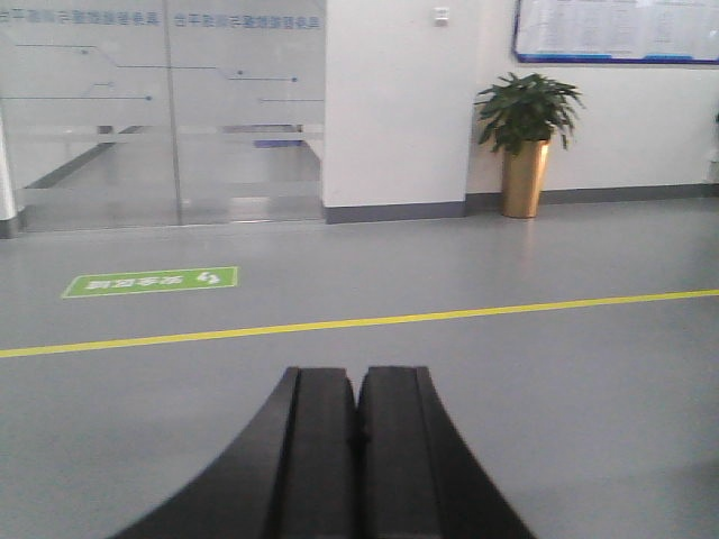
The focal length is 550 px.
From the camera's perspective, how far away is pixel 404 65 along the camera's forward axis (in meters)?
3.293

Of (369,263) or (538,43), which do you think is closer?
(369,263)

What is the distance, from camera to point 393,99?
3.338 m

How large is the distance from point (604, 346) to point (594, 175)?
2315 millimetres

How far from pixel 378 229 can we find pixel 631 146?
2049 mm

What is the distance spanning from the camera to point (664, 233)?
3.370 meters

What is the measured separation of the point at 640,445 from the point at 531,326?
0.704m

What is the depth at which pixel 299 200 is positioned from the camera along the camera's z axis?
134.91 inches

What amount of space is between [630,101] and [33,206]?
12.876ft

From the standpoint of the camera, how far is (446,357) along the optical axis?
193.4 centimetres

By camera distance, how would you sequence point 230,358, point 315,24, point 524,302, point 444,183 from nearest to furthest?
point 230,358 < point 524,302 < point 315,24 < point 444,183

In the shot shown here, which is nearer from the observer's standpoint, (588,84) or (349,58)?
(349,58)

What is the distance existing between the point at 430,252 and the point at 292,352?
1.271m

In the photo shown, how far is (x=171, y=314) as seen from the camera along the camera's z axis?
7.288ft

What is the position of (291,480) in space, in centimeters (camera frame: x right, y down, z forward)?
(-1.1, 4.2, 9.9)

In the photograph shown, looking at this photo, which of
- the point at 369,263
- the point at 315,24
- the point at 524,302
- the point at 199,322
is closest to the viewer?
the point at 199,322

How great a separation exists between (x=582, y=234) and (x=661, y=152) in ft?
4.260

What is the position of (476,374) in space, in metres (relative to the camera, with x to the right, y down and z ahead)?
(0.410, 0.431, 1.832)

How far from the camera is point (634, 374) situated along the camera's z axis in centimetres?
185.4

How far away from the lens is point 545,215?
3730mm

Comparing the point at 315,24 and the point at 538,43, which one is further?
the point at 538,43

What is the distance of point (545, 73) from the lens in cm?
372.8

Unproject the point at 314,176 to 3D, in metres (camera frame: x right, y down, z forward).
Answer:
(-0.241, -0.420, 3.402)
